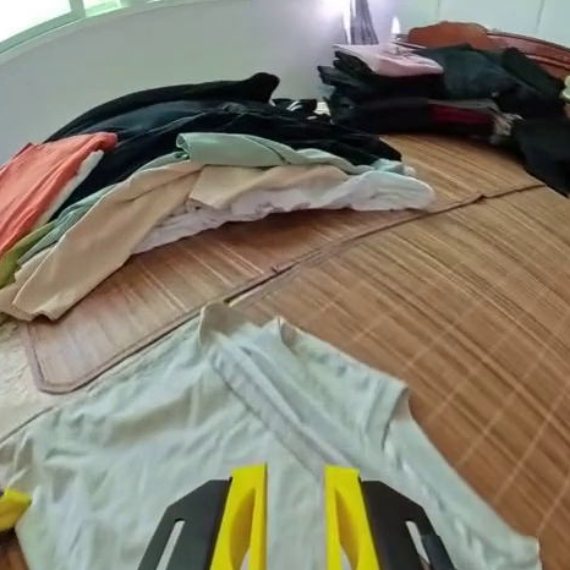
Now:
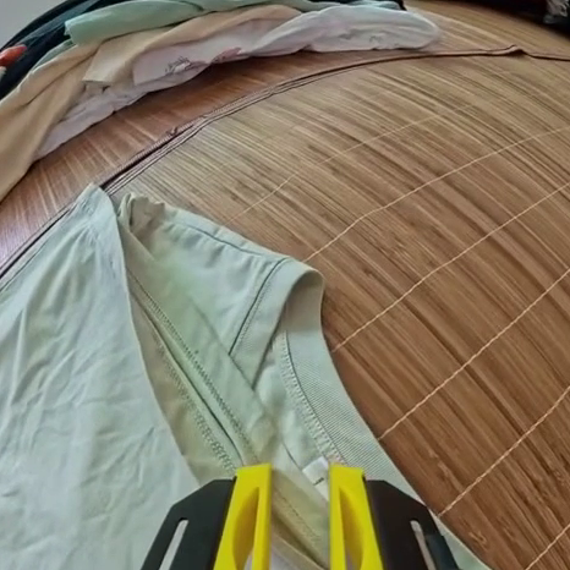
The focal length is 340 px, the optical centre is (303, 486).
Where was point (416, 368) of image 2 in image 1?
[461, 438]
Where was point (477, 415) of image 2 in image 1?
[494, 460]
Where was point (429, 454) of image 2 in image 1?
[476, 481]
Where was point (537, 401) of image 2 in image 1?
[521, 450]
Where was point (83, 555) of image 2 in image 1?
[274, 560]
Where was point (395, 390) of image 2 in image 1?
[454, 450]
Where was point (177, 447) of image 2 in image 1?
hidden
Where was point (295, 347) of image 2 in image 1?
[402, 428]
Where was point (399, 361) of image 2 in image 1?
[453, 435]
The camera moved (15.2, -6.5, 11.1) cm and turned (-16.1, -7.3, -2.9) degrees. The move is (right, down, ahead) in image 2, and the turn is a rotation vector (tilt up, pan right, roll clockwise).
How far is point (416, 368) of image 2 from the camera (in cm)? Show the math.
Same point in image 1: (461, 438)
Lens distortion: too large to triangulate
Depth ≈ 18.0 cm
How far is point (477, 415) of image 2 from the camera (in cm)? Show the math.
Same point in image 1: (494, 460)
Lens distortion: too large to triangulate
Depth ≈ 17.6 cm
